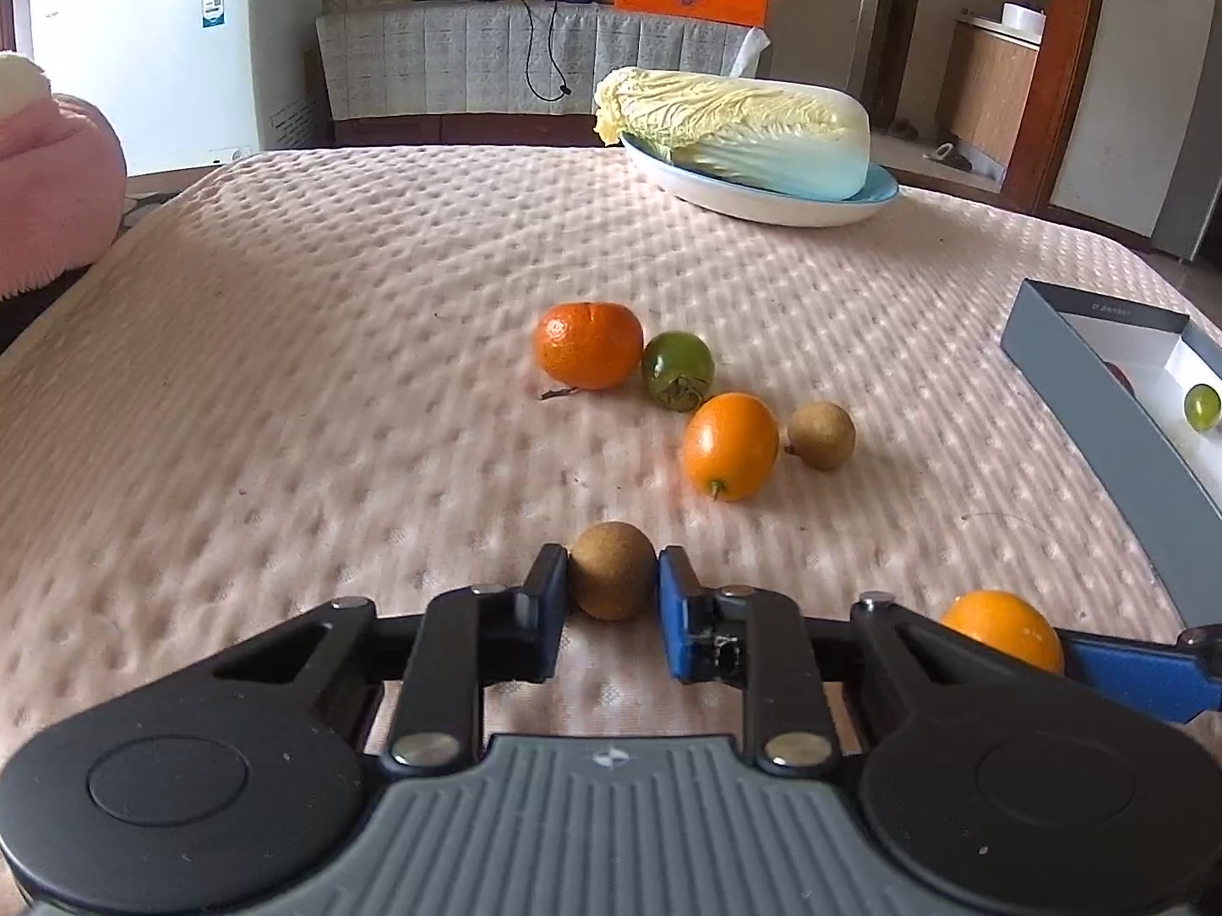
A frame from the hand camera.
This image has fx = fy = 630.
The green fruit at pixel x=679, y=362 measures 2.6 cm across.
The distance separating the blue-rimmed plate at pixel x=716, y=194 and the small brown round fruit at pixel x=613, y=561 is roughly 27.6 cm.
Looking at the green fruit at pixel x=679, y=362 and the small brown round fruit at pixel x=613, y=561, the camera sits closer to the small brown round fruit.
